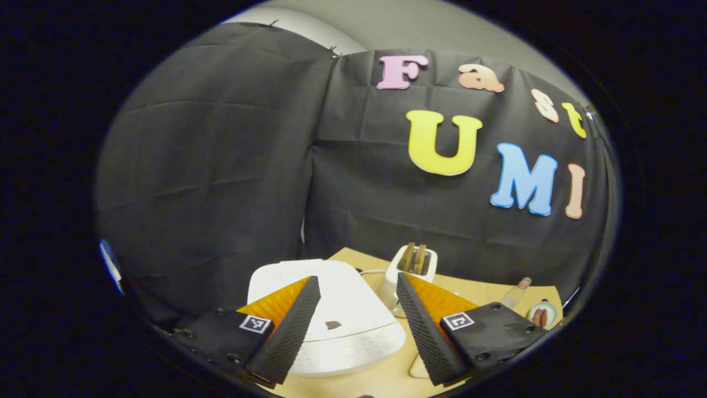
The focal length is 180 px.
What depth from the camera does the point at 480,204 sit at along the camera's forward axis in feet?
1.747

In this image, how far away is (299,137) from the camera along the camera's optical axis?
0.677m

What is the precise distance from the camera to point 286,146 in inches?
25.31

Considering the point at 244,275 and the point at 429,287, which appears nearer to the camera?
the point at 429,287

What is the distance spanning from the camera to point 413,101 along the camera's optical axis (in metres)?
0.577

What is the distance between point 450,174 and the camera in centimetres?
56.6

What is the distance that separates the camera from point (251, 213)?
587 millimetres

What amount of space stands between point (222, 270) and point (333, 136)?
2.673 feet

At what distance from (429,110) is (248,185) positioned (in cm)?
75.6

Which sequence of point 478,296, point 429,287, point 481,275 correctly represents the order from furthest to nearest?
point 481,275
point 478,296
point 429,287

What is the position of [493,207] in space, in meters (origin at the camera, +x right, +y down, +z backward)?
(0.516, 0.027, -0.505)

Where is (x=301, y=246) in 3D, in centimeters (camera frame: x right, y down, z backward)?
(-26.8, 26.0, -83.9)

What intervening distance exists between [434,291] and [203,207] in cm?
65.2

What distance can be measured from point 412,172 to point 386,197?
150 millimetres

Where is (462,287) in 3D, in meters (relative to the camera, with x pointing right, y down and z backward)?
(0.431, 0.390, -0.526)

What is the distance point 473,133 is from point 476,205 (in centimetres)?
30.8

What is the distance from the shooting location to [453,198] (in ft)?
1.884

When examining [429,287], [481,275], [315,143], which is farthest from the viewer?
[315,143]

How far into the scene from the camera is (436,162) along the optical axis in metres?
0.583

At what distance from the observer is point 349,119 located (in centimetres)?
70.7

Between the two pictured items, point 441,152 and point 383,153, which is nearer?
point 441,152

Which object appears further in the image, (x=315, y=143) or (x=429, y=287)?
(x=315, y=143)

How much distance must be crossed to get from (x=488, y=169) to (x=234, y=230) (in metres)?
0.974
